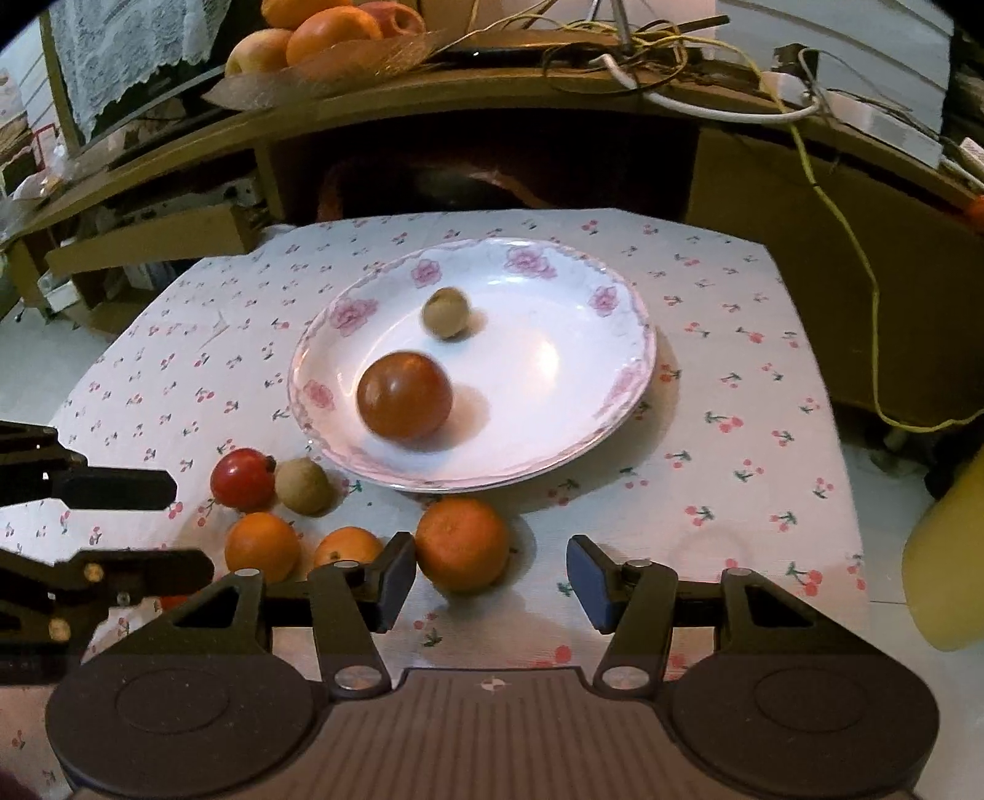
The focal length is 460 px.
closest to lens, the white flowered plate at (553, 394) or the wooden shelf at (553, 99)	the white flowered plate
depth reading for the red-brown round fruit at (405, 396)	192mm
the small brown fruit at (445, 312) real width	28mm
